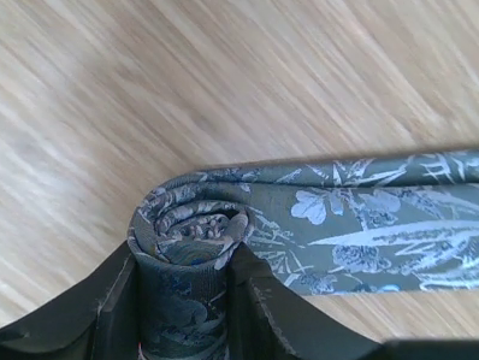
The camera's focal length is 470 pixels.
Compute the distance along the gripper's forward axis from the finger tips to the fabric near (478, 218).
2.2 centimetres

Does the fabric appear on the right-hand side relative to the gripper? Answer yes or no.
yes

